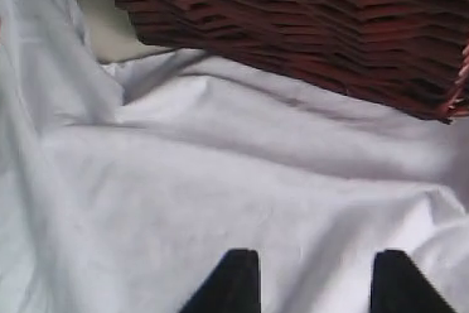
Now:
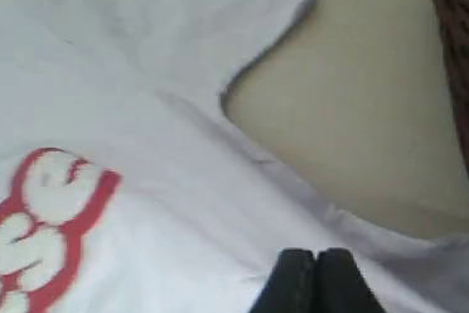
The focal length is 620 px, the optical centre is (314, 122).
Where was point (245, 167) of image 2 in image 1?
hidden
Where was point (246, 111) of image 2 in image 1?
out of view
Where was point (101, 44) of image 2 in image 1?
out of view
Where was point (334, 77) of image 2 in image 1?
out of view
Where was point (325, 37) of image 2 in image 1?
out of view
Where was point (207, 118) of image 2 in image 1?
out of view
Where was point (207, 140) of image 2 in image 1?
out of view
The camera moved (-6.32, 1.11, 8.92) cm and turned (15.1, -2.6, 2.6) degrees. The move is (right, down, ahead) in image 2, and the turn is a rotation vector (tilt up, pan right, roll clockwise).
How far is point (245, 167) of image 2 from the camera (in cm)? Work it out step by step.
Match in image 1: hidden, so can't triangulate
Estimated depth ≈ 33.3 cm
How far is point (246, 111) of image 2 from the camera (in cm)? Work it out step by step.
Match in image 1: out of view, so can't triangulate
Estimated depth ≈ 36.7 cm
